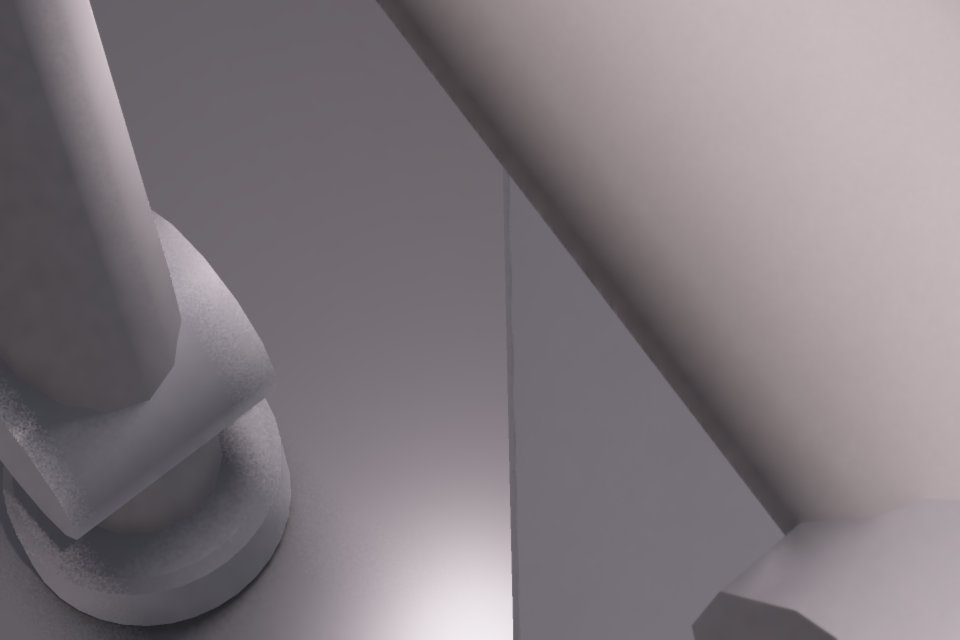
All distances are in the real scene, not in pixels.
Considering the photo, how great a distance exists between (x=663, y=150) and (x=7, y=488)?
23.17 inches

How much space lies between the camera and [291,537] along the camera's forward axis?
815 millimetres

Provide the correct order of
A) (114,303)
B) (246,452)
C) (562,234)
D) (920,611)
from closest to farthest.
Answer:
(920,611) → (562,234) → (114,303) → (246,452)

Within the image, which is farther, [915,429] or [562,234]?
[562,234]

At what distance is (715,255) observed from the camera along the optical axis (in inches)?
9.37

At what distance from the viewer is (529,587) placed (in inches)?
57.78

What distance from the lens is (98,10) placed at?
3.059 ft

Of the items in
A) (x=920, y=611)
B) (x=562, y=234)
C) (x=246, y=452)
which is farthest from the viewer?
(x=246, y=452)

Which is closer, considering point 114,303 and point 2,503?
point 114,303

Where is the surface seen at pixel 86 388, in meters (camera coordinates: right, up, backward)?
(-0.116, -0.020, -0.689)

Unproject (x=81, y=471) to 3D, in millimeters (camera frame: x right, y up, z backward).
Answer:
(-120, -46, -703)

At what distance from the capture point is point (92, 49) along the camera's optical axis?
581 millimetres

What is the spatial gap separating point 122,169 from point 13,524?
207 millimetres

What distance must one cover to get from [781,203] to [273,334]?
2.073 ft

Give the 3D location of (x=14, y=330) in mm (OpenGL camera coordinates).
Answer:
(-132, -3, -663)

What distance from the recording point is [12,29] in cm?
54.1

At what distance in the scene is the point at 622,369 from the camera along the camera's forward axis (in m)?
1.541

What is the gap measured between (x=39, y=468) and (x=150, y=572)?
0.089 metres

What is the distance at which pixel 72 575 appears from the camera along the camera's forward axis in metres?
0.776

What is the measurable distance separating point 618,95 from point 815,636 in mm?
58

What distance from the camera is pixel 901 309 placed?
23.2 centimetres

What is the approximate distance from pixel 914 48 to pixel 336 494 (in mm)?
603

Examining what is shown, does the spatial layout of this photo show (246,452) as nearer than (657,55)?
No
